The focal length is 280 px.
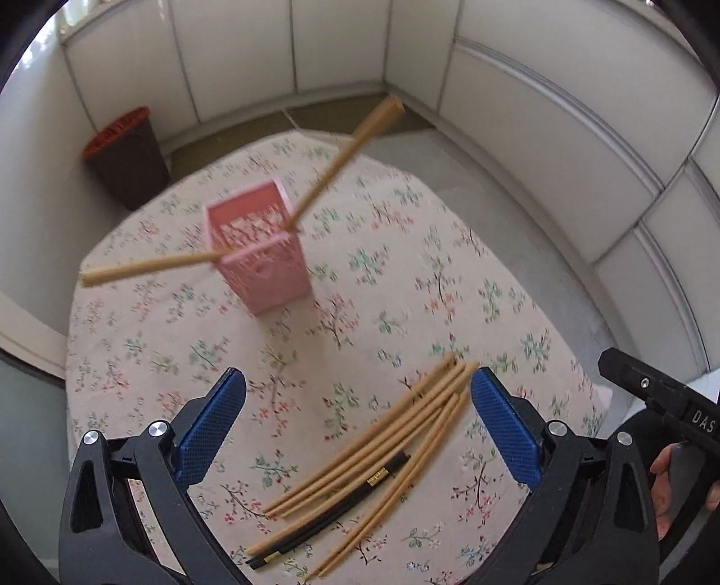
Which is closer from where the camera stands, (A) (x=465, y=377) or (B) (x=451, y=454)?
(B) (x=451, y=454)

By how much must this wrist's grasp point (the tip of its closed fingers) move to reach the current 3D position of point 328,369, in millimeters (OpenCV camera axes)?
(-29, 35, 121)

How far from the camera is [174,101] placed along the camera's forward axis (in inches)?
25.37

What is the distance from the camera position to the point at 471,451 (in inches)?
8.56

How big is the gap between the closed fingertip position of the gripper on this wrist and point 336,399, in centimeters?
12.6

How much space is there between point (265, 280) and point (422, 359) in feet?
0.533

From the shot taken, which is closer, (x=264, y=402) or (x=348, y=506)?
(x=348, y=506)

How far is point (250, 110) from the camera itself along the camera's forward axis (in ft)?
2.856

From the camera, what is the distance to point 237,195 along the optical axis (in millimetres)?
218

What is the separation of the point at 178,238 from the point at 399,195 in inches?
12.09

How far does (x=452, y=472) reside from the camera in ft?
0.684

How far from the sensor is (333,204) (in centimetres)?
34.8

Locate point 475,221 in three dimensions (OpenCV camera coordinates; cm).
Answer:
(31.7, -20.1, 69.9)

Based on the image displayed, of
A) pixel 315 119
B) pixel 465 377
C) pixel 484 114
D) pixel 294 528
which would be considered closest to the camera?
pixel 294 528

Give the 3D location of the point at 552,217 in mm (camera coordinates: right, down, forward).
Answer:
(533, -214, 612)

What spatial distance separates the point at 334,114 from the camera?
3.051 ft

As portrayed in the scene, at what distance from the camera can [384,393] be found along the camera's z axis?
0.797ft

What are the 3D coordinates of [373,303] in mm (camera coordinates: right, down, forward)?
(14, 9, 284)

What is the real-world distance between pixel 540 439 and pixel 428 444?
0.184 metres

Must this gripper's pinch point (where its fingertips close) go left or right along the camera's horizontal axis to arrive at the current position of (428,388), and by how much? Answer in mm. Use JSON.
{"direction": "right", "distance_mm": 65}

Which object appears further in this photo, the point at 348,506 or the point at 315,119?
the point at 315,119

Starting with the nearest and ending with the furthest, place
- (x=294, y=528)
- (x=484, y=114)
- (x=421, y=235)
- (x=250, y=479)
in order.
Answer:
1. (x=294, y=528)
2. (x=250, y=479)
3. (x=421, y=235)
4. (x=484, y=114)

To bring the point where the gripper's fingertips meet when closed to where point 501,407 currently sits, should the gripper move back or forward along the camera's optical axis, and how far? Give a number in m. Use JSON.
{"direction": "back", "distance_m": 0.049}

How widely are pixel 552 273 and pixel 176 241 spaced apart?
33.26 inches

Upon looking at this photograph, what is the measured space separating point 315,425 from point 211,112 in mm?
1113

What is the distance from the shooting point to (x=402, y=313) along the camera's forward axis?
0.918ft

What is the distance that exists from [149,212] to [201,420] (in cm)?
41.3
